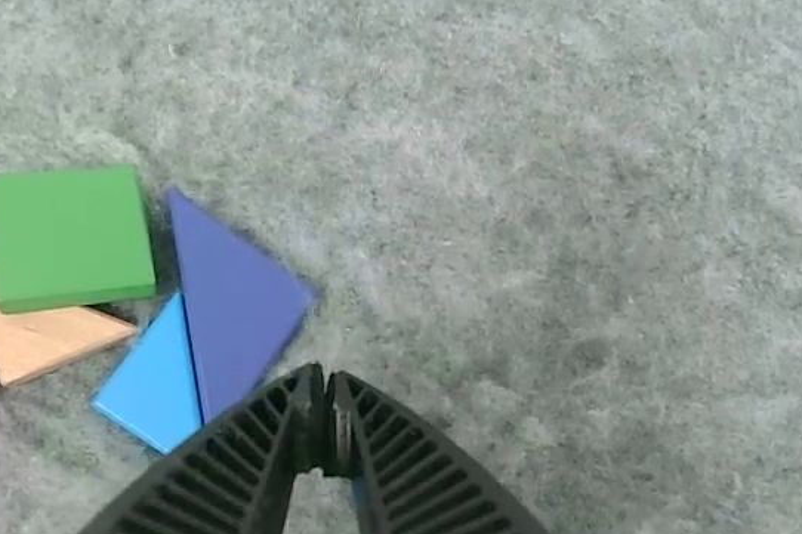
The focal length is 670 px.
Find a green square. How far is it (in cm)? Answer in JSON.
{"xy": [70, 228], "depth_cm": 16.3}
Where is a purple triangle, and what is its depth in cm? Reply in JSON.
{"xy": [247, 303], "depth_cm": 17.1}
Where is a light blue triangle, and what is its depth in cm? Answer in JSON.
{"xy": [148, 395], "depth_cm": 16.1}
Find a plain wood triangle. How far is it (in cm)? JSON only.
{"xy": [30, 343], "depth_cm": 16.0}
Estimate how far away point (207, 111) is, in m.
0.190
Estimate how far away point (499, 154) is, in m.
0.204
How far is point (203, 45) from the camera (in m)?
0.195
